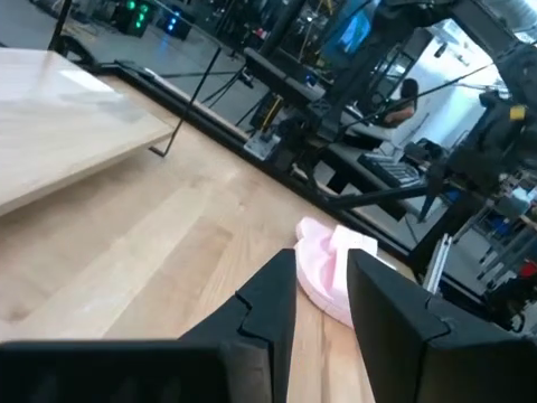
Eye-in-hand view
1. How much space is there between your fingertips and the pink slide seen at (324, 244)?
17.1 inches
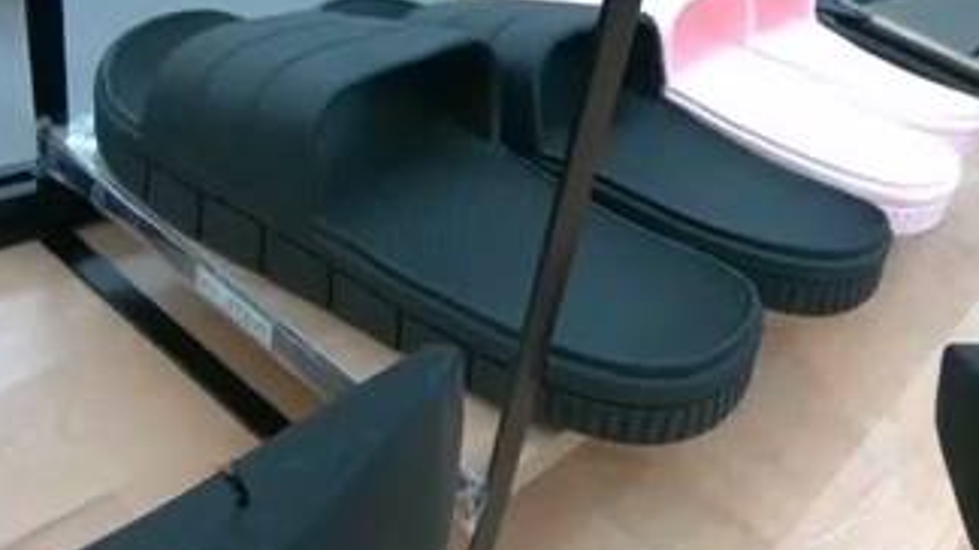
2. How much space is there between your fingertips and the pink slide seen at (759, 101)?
13.2 inches
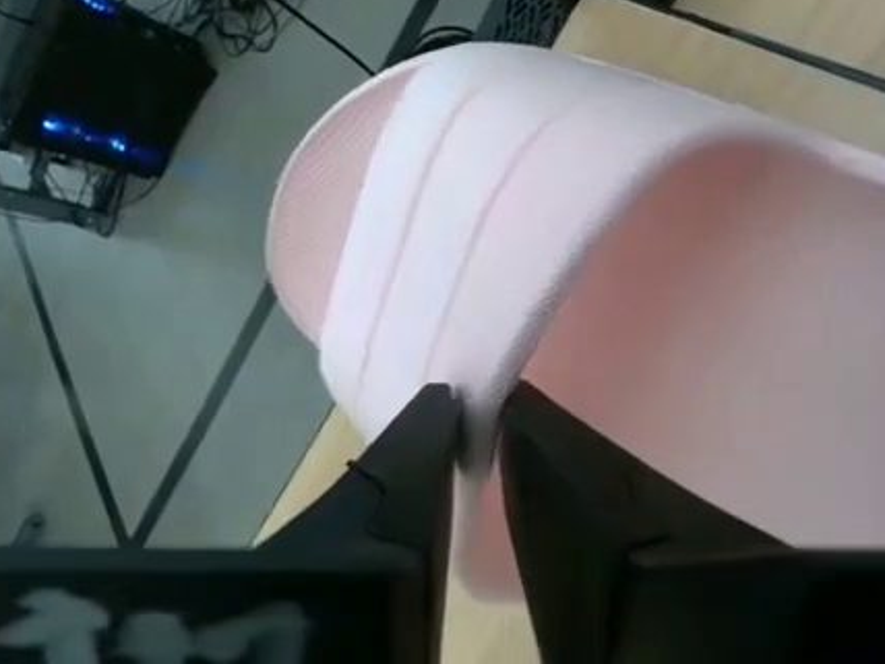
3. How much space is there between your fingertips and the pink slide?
3.1 inches
